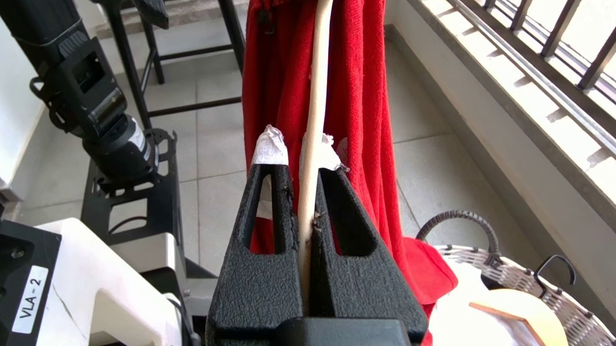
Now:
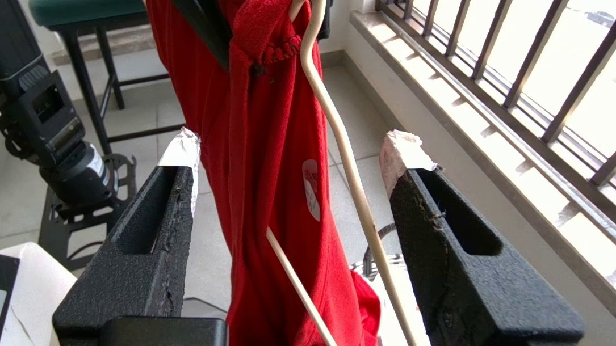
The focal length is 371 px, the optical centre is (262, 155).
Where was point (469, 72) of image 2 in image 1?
[538, 49]
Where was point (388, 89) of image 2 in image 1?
[440, 67]
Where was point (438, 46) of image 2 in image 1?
[502, 19]
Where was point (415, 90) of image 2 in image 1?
[472, 68]
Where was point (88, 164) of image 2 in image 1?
[130, 138]
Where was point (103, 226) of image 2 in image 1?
[144, 201]
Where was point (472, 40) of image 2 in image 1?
[544, 13]
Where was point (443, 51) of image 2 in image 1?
[507, 25]
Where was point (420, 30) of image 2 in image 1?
[482, 2]
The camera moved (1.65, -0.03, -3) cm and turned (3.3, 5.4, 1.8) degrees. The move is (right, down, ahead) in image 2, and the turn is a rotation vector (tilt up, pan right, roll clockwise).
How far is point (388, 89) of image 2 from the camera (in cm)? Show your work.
Match in image 1: (440, 67)
Lens distortion: small
Corrected for the turn = (440, 67) rotated by (-3.3, -5.4, -1.8) degrees = (395, 88)
Shift in x = 395 - 388 = 7 px, too small to triangulate
Estimated depth ≈ 130.1 cm
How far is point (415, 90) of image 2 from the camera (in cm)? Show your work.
Match in image 1: (472, 68)
Lens distortion: small
Corrected for the turn = (472, 68) rotated by (-3.3, -5.4, -1.8) degrees = (424, 88)
Shift in x = 424 - 415 = 9 px, too small to triangulate
Estimated depth ≈ 111.6 cm
